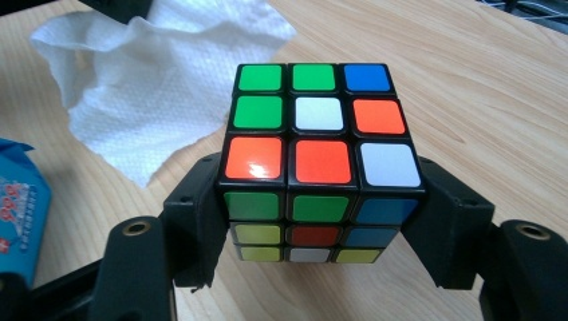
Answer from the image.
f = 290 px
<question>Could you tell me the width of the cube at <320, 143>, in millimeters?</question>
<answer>48 mm</answer>
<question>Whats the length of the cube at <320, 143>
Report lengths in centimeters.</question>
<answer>6.9 cm</answer>
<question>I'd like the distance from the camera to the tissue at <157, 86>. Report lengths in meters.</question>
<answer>0.190 m</answer>
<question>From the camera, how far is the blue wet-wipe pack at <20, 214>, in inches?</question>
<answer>5.8 in</answer>
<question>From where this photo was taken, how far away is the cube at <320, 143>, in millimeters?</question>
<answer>74 mm</answer>
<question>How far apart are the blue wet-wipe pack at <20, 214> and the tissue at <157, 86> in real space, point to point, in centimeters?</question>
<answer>10.1 cm</answer>
